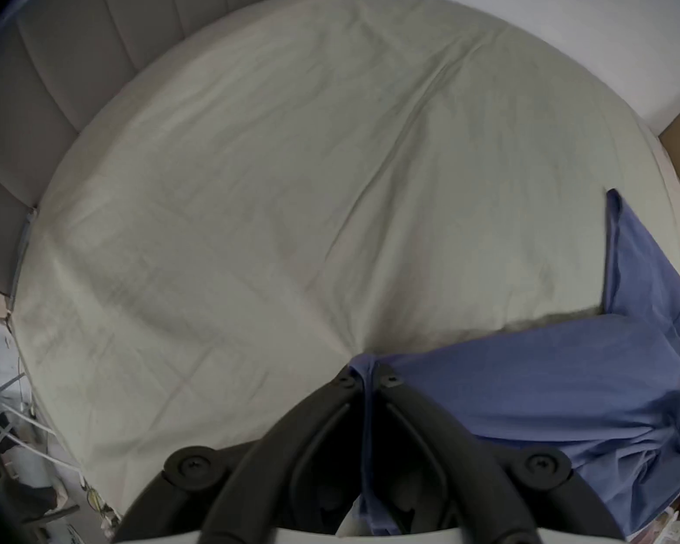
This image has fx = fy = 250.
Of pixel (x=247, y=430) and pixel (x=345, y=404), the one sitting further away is pixel (x=247, y=430).
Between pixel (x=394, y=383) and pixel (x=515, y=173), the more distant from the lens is pixel (x=515, y=173).
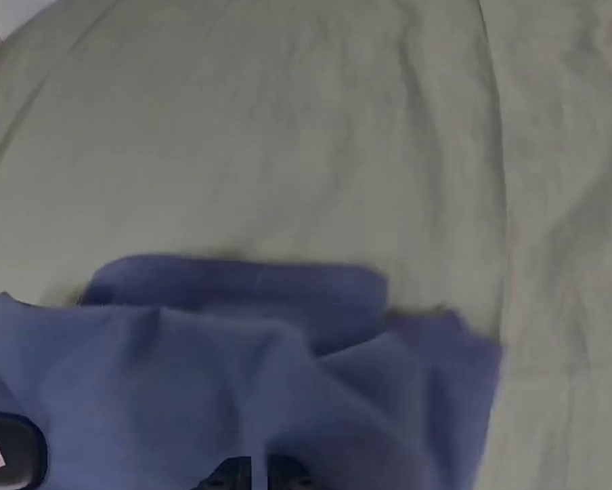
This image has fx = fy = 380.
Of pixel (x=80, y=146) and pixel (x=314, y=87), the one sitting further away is pixel (x=80, y=146).
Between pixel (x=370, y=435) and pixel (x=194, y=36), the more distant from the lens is pixel (x=194, y=36).
